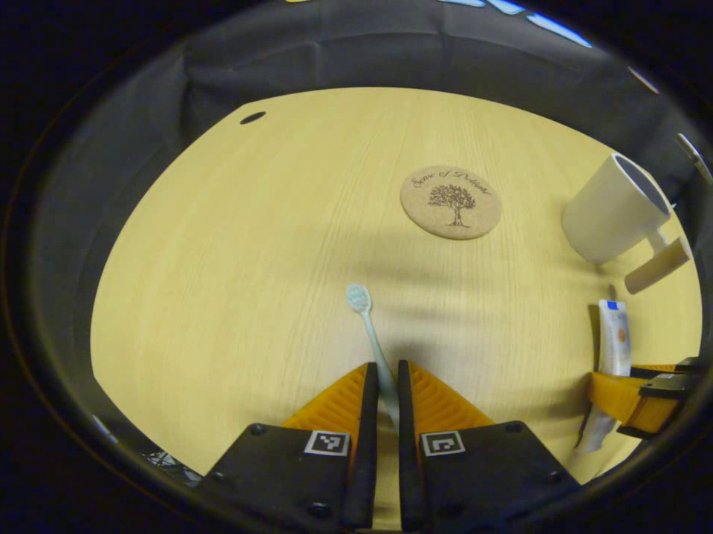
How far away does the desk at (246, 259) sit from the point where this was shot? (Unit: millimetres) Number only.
194

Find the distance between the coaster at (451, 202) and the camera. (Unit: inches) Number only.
7.6

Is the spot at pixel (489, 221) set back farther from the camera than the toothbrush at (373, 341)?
yes

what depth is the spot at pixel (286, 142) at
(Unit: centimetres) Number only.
27.4

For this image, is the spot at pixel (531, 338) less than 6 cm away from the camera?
no

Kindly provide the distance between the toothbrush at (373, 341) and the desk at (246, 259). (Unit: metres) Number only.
0.132

